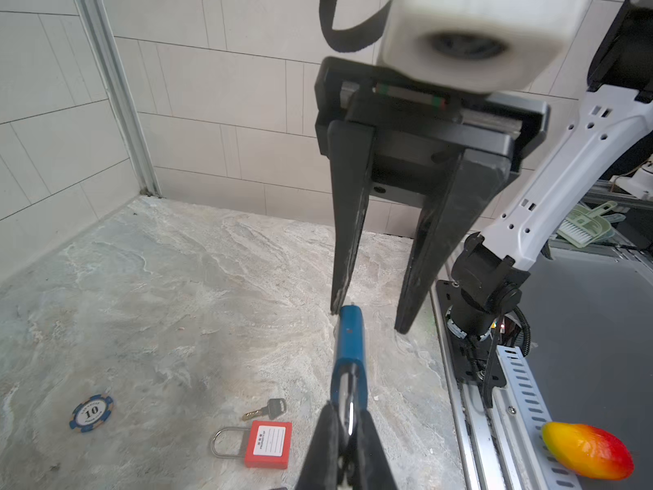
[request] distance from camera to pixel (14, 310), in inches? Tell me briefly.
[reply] Pixel (14, 310) has a depth from the camera of 17.1 in.
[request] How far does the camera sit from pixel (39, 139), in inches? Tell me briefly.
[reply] From where the picture was taken, pixel (39, 139) is about 20.8 in away.
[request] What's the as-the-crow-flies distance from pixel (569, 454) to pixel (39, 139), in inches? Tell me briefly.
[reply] Measured point to point, pixel (569, 454) and pixel (39, 139) are 36.1 in apart.
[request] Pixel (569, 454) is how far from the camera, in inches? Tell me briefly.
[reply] Looking through the camera, pixel (569, 454) is about 11.1 in away.
